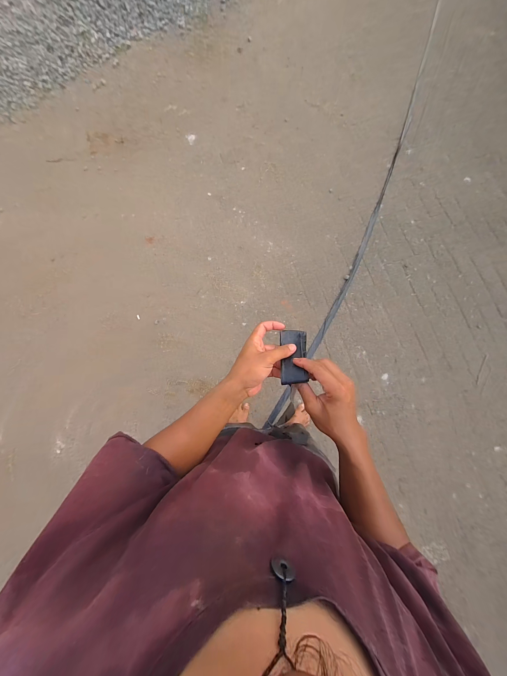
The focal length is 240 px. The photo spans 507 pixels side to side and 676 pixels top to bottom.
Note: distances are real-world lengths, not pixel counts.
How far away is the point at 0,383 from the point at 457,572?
268.2cm

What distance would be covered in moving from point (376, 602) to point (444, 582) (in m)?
1.596

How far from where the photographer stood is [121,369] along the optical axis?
139.6 cm

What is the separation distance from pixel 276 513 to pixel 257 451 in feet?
0.438

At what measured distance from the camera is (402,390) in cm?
130.8

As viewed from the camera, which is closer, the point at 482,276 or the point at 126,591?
the point at 126,591

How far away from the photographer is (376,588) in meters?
0.221

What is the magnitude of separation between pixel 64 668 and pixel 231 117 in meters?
2.366

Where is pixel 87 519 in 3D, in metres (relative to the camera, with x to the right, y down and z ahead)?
(-0.167, 0.182, 0.241)

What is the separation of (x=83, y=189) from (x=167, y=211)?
60.2 centimetres

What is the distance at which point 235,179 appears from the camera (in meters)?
1.617

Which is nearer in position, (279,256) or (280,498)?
(280,498)

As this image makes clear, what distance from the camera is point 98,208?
62.64 inches

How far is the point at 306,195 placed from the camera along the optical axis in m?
1.589

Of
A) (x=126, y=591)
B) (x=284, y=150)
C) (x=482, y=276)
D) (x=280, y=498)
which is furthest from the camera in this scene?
(x=284, y=150)

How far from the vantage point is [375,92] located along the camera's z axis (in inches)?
69.76

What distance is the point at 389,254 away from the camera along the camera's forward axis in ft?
4.794

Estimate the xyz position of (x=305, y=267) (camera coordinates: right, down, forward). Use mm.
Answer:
(322, -430, 1466)

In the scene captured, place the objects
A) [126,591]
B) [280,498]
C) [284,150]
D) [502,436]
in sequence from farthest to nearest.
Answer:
[284,150], [502,436], [280,498], [126,591]

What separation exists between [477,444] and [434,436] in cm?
20.2

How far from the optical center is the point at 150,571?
0.191 meters

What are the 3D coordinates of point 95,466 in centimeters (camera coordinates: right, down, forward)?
(-20.4, 16.7, 31.1)
